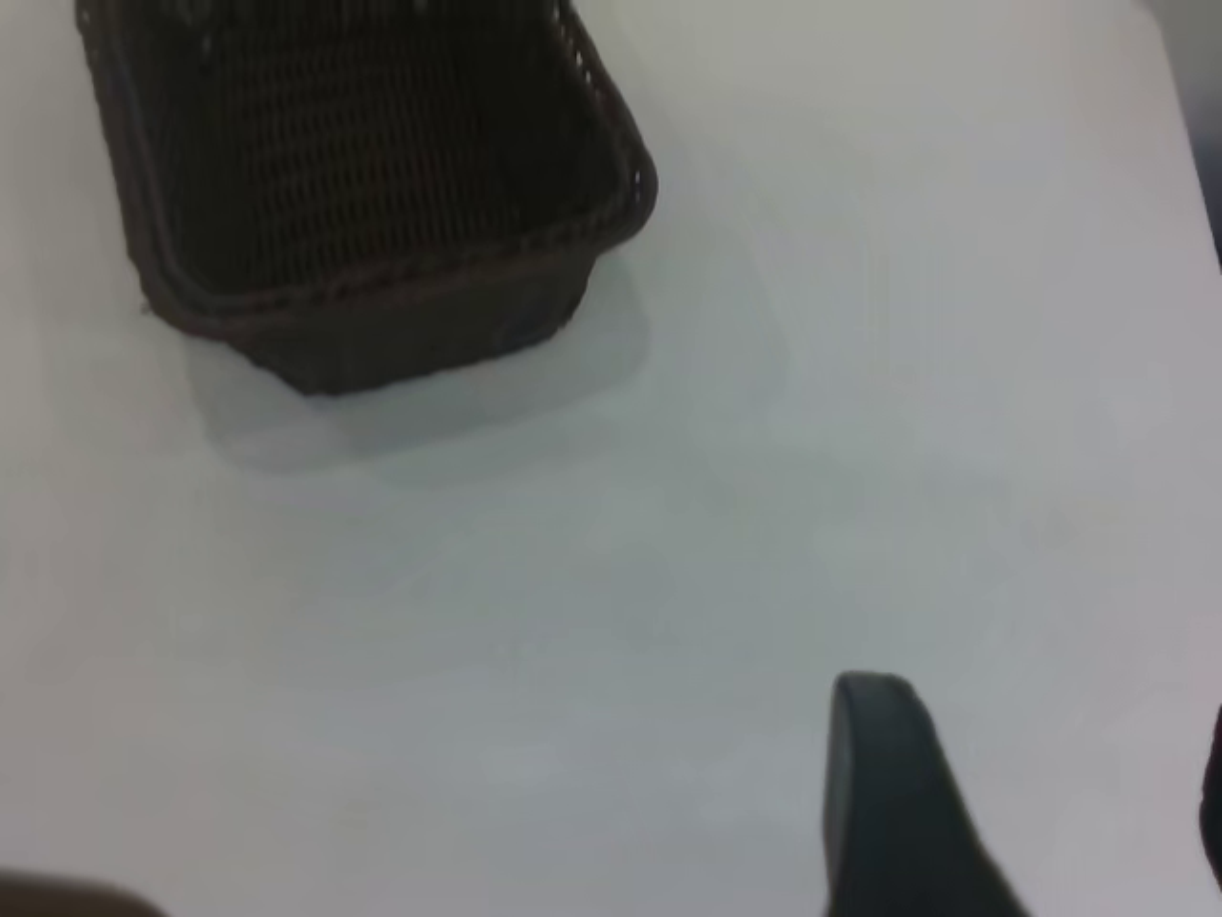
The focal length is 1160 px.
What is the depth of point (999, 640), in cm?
48.2
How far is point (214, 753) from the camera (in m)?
0.434
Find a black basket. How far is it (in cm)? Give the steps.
Pixel: (380, 308)
Opposite edges: (119, 197), (655, 197)
Apparent span = 655 - 119 = 536 px
Actual span ≈ 19.7 cm
Depth = focal length · actual span / apparent span = 1160 · 19.7 / 536 = 42.6 cm
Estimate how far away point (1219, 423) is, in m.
0.548
